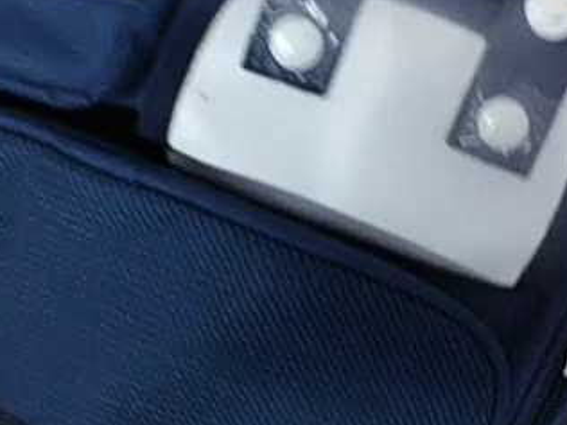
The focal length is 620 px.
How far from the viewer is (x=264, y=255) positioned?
16.4 cm

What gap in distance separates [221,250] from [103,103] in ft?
0.183

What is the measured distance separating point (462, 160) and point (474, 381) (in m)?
0.061

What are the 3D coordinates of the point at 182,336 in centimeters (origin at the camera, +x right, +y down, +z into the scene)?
(-2.9, 3.5, 17.0)

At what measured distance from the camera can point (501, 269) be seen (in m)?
0.167

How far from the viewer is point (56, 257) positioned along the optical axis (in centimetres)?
17.3

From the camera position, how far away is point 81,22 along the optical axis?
0.169m

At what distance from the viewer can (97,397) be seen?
17.5cm

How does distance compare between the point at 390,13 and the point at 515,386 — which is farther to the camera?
the point at 515,386

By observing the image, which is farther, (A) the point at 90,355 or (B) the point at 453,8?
(A) the point at 90,355

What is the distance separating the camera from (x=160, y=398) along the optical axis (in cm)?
17.1

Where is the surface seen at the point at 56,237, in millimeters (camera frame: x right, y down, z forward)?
(-66, 7, 172)

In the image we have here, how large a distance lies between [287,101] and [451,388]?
9.1 centimetres

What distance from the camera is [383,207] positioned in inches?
6.61

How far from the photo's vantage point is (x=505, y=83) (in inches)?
6.01

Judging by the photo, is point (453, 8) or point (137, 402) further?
point (137, 402)

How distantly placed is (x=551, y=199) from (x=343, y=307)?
65 mm

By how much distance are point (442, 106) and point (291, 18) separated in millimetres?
47

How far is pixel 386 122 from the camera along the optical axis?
0.534 ft

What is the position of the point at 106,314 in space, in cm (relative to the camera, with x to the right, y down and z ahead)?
(-5.2, 2.9, 17.3)
